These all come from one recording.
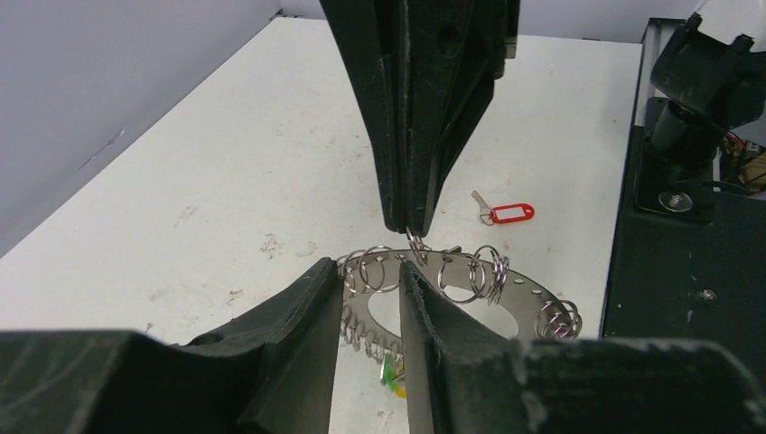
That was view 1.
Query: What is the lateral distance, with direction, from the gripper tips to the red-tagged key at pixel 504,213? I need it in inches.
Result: 5.5 inches to the right
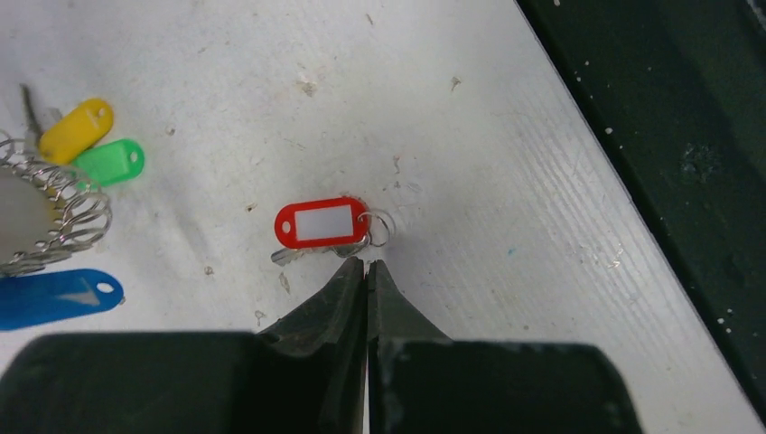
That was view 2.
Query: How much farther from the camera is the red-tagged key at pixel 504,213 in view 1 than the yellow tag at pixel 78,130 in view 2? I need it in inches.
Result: 8.7 inches
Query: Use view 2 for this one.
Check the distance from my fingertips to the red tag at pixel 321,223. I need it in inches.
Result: 1.9 inches
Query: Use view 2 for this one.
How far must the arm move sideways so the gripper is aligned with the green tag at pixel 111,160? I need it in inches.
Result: 5.6 inches to the left
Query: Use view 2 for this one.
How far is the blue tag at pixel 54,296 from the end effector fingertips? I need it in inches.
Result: 4.4 inches
